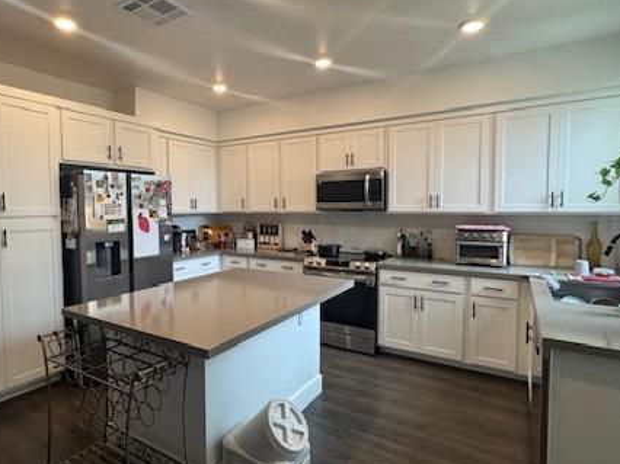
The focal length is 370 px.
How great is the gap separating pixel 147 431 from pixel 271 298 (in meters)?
0.97

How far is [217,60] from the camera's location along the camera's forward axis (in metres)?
3.12

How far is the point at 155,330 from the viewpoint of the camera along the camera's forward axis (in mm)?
1519

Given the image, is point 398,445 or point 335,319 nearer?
point 398,445

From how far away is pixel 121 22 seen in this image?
2.37m

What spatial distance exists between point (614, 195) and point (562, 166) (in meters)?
0.40

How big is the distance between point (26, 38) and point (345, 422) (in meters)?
3.57

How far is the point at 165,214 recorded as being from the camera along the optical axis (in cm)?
355

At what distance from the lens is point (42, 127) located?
2.63 metres

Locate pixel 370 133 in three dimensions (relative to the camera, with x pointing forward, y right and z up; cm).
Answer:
(400, 58, 102)

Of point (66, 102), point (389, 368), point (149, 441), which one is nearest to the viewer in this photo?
point (149, 441)

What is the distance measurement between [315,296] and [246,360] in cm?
53

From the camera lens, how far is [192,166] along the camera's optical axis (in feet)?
14.5

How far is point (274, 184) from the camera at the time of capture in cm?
450

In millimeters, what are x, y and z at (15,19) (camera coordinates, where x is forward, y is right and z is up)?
(2231, -1980, 1425)

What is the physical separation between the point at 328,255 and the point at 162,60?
246 cm

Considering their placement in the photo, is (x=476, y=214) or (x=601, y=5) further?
(x=476, y=214)

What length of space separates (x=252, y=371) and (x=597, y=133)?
3153 mm

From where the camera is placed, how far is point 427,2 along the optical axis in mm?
2431

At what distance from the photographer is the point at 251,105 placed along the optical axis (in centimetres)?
455

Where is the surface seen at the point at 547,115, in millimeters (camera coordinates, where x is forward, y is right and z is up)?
(3351, 1888, 949)

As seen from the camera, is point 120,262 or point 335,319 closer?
point 120,262

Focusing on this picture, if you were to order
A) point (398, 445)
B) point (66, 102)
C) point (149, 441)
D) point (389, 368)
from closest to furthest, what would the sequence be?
point (149, 441) < point (398, 445) < point (66, 102) < point (389, 368)
